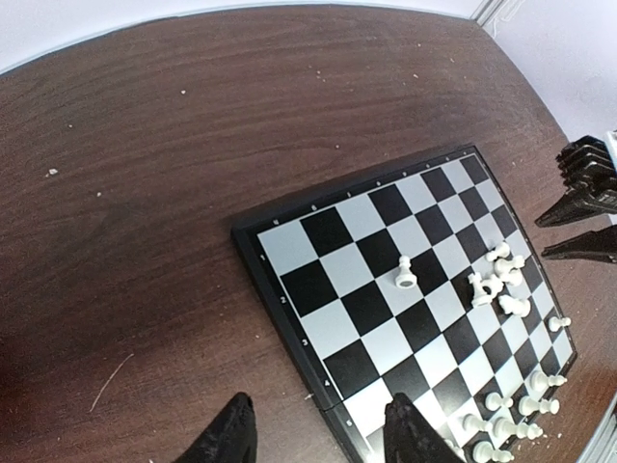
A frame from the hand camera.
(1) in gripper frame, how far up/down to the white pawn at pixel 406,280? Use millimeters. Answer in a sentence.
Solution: Move 33 millimeters down.
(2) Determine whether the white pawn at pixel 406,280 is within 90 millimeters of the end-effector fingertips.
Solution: no
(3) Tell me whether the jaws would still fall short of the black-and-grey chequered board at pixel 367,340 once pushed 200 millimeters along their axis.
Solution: no
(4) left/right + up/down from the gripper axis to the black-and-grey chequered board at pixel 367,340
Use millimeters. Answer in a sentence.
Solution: Move 33 millimeters right and 67 millimeters down.
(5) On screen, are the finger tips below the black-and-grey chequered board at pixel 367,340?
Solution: Yes.
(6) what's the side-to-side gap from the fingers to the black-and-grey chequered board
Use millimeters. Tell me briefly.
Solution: Approximately 33 millimeters right.
